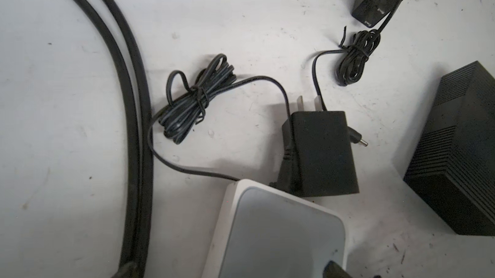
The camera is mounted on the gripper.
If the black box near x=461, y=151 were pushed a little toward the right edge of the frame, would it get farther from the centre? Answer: yes
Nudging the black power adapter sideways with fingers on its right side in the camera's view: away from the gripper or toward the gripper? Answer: toward the gripper
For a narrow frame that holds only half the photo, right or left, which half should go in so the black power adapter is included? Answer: right
